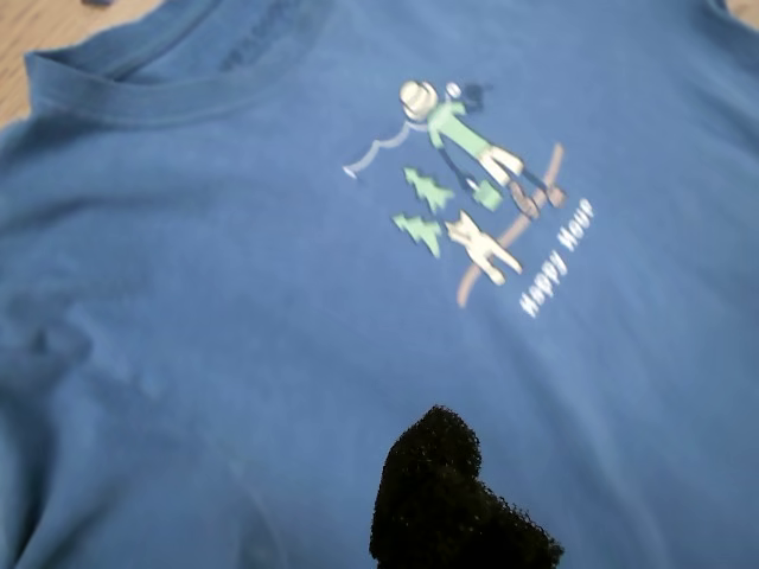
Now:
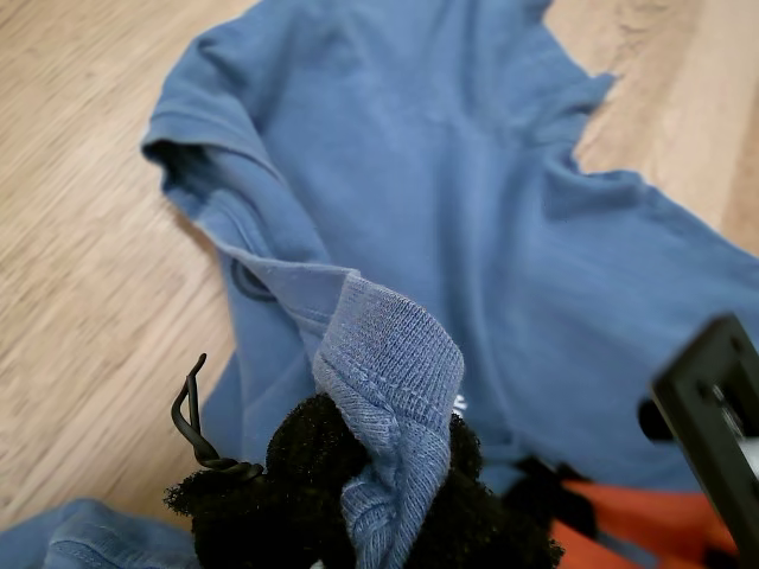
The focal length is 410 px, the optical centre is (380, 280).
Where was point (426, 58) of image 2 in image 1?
out of view
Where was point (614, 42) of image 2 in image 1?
out of view
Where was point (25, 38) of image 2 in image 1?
out of view
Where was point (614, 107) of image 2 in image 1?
out of view
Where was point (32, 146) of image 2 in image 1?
out of view
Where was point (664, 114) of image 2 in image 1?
out of view
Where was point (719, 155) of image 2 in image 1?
out of view
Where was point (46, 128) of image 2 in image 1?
out of view
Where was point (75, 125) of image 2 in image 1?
out of view
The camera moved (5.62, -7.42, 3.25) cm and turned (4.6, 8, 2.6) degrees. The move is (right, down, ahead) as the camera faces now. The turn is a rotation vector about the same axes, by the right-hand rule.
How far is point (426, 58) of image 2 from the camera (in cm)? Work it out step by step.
Same point in image 1: out of view, so can't triangulate
Estimated depth ≈ 26.5 cm
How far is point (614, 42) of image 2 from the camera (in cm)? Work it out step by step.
Same point in image 1: out of view, so can't triangulate
Estimated depth ≈ 32.3 cm
